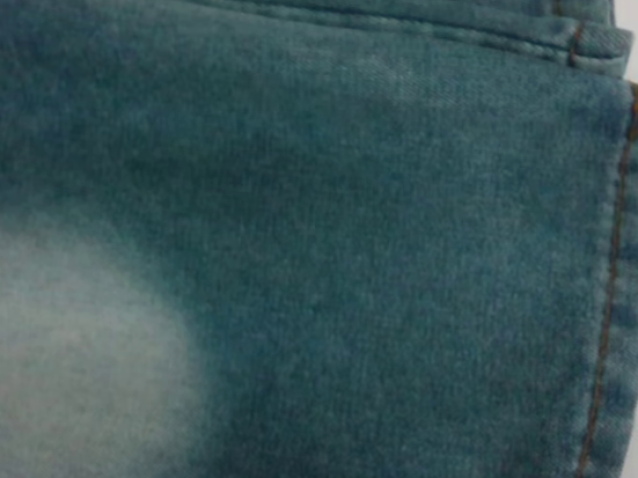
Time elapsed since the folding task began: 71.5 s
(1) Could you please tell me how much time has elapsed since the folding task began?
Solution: The elapsed time is 71.5 s.
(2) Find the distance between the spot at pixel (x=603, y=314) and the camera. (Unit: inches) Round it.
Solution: 8 inches
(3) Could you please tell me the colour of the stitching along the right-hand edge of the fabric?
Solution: Brown or rusty orange
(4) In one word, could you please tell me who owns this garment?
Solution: Unknown
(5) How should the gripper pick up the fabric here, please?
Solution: Please pinch it gently at a stitched edge and lift it slowly so that the folds stay neat.
